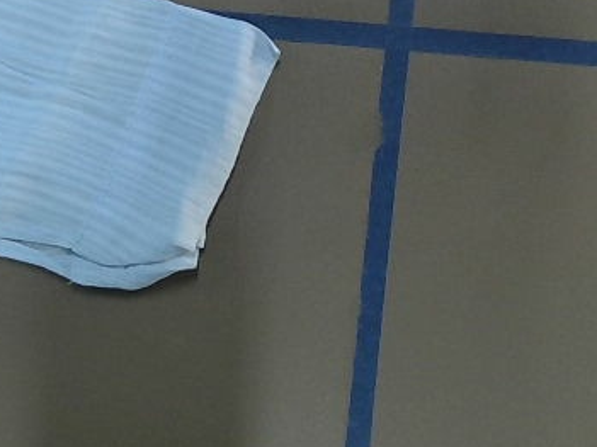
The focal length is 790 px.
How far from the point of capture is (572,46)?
320mm

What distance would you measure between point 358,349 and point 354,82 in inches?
4.32

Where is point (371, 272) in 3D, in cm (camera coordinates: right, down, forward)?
(3.0, 2.0, 32.4)

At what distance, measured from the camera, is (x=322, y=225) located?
325mm

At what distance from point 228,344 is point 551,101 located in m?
0.165

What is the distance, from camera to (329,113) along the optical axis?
32.5 centimetres

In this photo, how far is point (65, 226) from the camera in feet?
1.048

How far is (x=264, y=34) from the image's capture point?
31.8 cm

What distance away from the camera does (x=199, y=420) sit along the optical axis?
32.7 cm

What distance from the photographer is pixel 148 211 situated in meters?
0.314

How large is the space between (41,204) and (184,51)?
86 millimetres

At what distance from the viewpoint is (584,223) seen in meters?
0.322

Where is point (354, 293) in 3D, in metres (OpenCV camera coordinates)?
(0.023, 0.029, 0.324)

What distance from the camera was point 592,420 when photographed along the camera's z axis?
0.322 metres

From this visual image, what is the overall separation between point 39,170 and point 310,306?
12.5 cm

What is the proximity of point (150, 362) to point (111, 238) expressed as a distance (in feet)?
0.183

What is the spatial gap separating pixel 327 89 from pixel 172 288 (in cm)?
10.5

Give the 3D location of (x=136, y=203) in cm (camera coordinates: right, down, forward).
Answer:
(-6.5, -0.8, 31.6)
